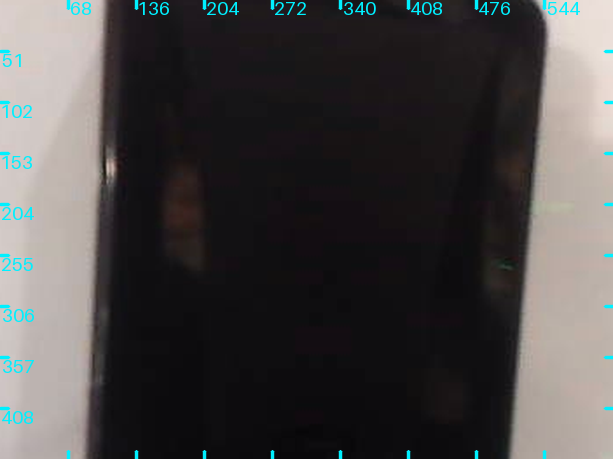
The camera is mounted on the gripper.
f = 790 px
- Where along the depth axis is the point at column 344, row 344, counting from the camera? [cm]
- About 9.1 cm.
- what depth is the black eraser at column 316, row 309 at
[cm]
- About 9.1 cm.
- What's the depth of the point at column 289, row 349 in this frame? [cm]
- About 9.1 cm.
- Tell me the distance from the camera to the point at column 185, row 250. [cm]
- About 8.9 cm.
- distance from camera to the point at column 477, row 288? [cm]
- About 9.1 cm.
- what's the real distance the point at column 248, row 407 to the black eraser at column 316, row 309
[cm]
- About 1.4 cm.
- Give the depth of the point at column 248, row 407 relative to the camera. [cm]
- About 9.1 cm.
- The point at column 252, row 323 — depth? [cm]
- About 9.1 cm.
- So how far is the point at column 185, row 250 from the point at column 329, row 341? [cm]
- About 1.9 cm.
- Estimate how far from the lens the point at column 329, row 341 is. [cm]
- About 9.1 cm.
